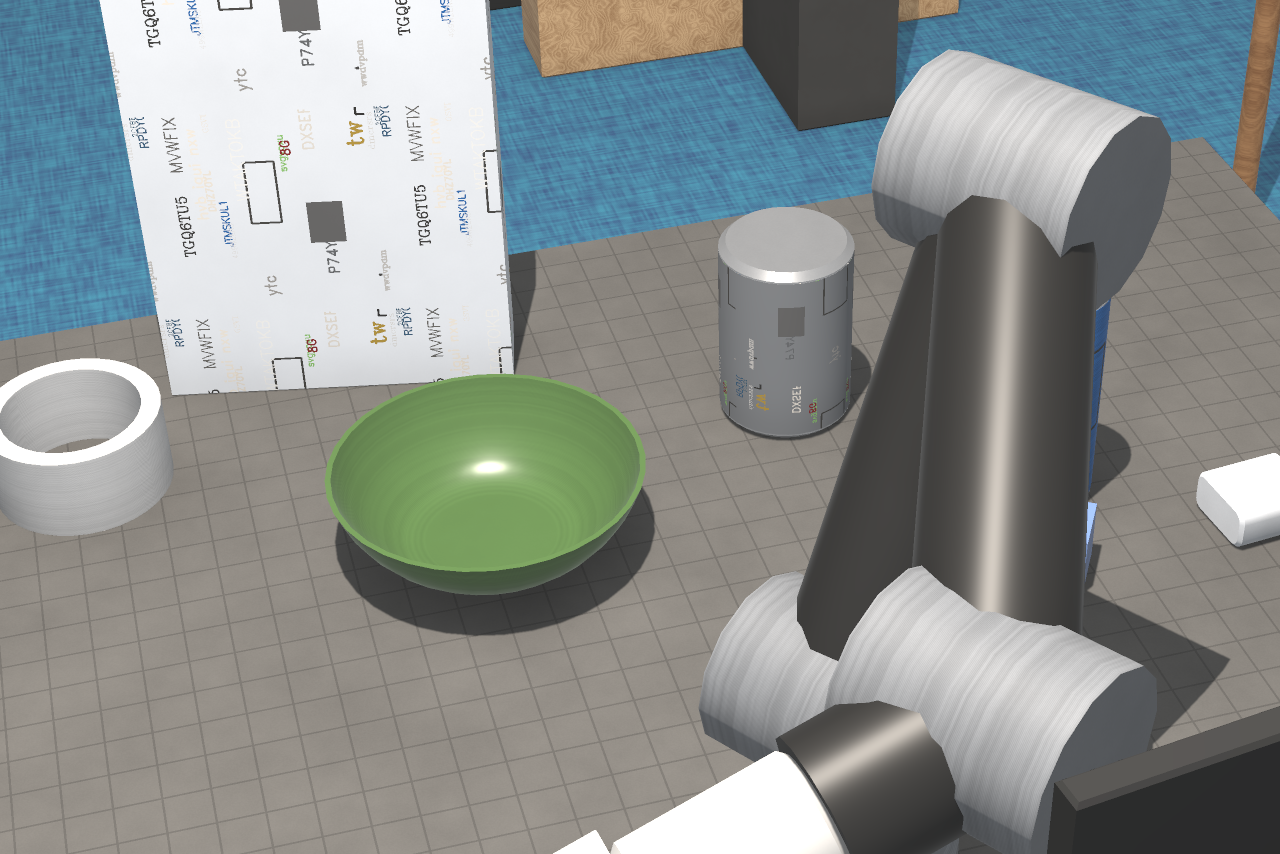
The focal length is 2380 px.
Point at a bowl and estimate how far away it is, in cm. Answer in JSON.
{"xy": [486, 481], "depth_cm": 129.5}
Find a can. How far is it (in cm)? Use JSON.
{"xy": [785, 321], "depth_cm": 127.5}
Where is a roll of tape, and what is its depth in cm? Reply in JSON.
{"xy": [91, 474], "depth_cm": 125.6}
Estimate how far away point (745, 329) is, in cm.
128.8
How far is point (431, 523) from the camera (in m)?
1.269
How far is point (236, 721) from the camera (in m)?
1.158
